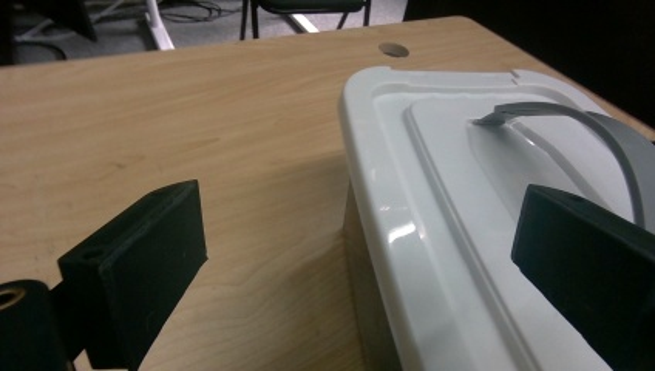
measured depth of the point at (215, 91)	40.4 cm
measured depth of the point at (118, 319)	6.1 cm
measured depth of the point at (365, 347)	22.7 cm
